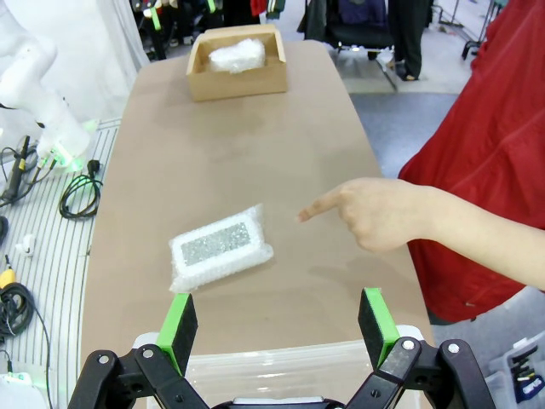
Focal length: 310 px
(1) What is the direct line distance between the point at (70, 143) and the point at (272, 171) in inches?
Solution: Roughly 26.5 inches
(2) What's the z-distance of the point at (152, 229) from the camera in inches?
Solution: Roughly 22.0 inches
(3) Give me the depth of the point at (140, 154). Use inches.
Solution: Roughly 26.2 inches
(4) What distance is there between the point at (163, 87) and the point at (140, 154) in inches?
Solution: Roughly 10.4 inches
